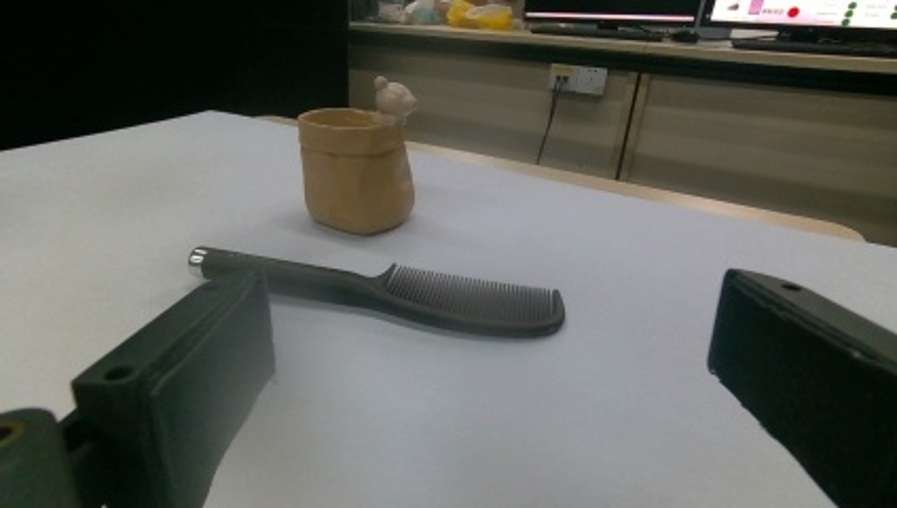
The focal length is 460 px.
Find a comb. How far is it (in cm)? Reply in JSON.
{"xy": [405, 293], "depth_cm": 26.8}
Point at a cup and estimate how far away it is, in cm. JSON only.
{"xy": [356, 172], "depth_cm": 31.5}
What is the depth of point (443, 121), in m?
1.693
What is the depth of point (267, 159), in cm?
48.4
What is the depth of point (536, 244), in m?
0.332
